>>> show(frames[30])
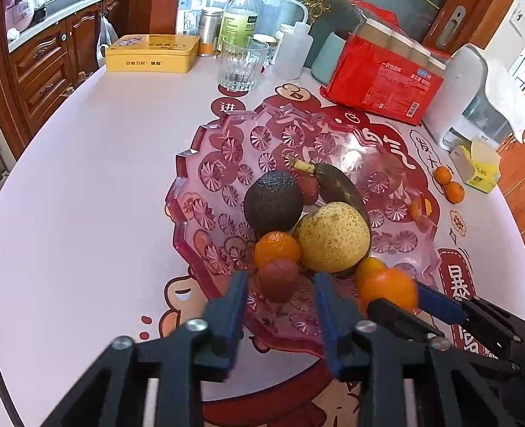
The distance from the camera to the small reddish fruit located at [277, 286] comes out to 18.4 centimeters.
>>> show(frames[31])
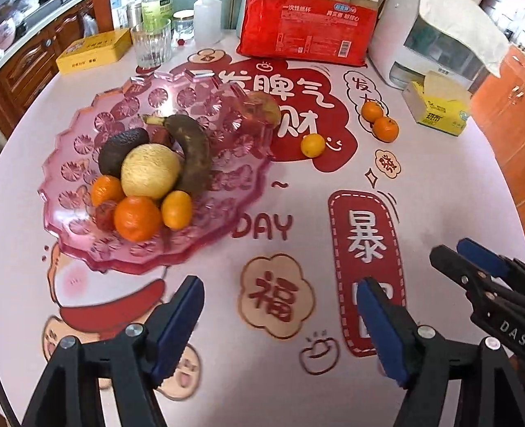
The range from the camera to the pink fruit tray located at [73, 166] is 24.6 centimeters.
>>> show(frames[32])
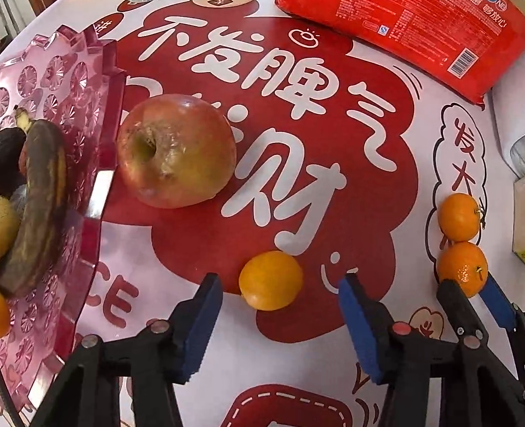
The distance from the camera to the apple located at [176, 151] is 10.8 centimeters.
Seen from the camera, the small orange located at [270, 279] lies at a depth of 12.4 centimeters.
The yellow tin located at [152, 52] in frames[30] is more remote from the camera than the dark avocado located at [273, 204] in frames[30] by 14.6 centimeters.
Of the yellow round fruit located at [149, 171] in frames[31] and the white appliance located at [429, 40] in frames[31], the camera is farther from the white appliance.
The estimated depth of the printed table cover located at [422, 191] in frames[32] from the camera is 17.8 centimeters.
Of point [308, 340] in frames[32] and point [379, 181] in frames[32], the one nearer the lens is point [308, 340] in frames[32].
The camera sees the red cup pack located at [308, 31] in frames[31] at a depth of 39.5 centimeters.
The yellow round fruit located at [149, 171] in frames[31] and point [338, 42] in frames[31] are 46.1 centimeters apart.
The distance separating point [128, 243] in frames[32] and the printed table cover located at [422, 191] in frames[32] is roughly 22.5 centimeters.
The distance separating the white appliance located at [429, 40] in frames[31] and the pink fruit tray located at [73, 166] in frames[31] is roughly 65.4 centimeters.
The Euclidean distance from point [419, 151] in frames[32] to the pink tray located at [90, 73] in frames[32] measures 26.4 centimeters.
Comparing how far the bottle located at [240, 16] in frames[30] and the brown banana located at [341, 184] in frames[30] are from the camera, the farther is the bottle.
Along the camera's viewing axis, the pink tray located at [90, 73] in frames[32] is 11.4 centimeters out.
